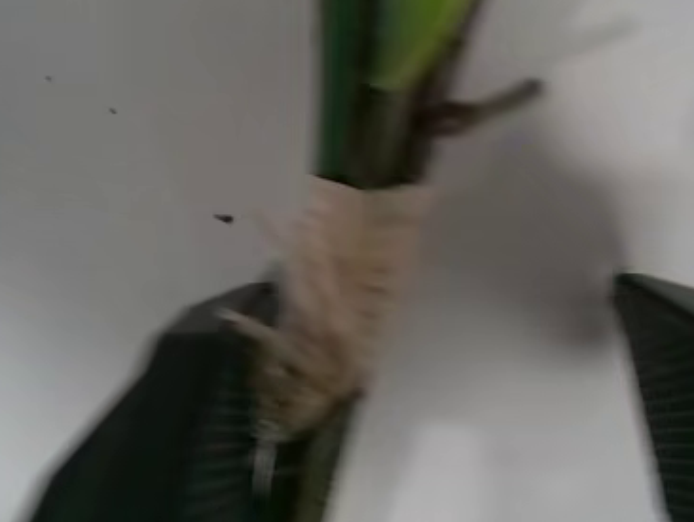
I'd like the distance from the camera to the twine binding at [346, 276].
about 3.5 inches
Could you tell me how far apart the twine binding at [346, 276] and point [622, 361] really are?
about 1.8 inches
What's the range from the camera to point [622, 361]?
about 4.1 inches
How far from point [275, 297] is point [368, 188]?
about 0.8 inches
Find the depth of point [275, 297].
about 3.7 inches
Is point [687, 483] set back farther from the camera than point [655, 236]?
no
